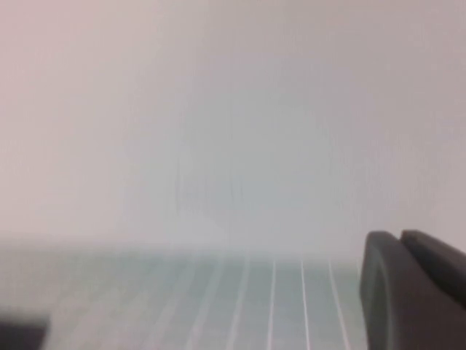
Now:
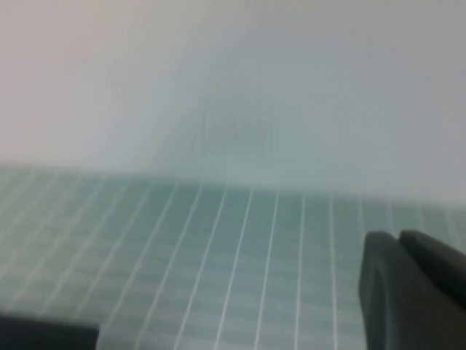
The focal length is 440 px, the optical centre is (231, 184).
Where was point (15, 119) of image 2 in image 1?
out of view
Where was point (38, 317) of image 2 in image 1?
out of view
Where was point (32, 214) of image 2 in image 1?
out of view
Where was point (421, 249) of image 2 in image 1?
on the gripper
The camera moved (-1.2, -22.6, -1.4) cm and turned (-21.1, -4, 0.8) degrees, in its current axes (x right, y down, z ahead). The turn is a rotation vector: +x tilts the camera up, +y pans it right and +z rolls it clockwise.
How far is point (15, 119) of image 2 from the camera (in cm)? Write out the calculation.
Match in image 1: out of view, so can't triangulate
Estimated depth ~ 80.4 cm
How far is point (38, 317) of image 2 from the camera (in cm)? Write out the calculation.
Match in image 1: out of view, so can't triangulate
Estimated depth ~ 63.6 cm
